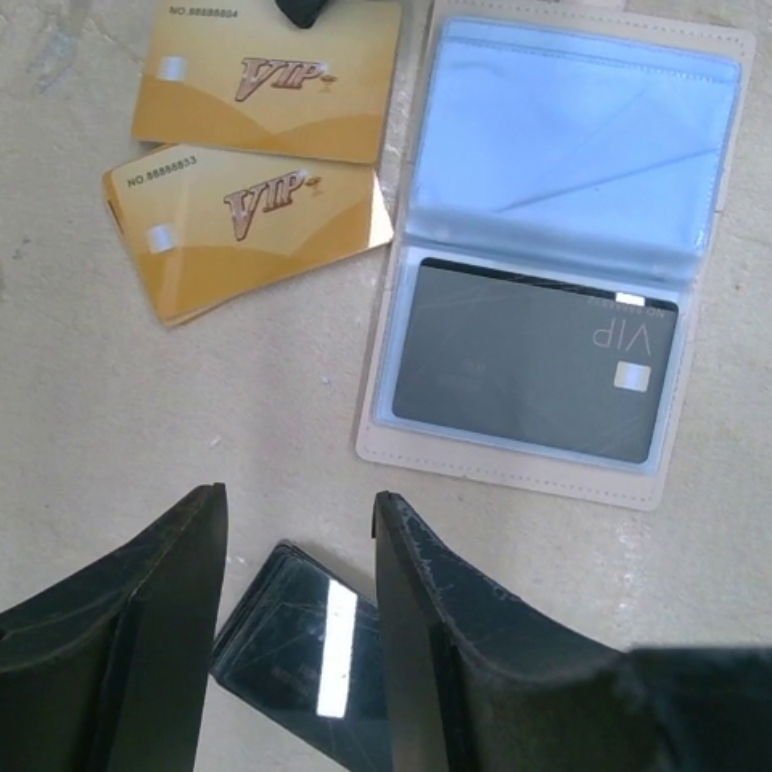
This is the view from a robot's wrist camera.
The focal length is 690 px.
> I'm curious how wide the black card @ 536,354 is. I need it in cm. A rough figure will do.
6
> What's the overall length of the black card @ 536,354, in cm? A rough figure will do.
9
> Tell me the distance from the viewpoint to the orange-yellow card @ 256,84. I need it in cm. A rough figure will do.
24
> How far is the black card @ 536,354 from where the picture was taken, in cm? A rough figure will do.
23
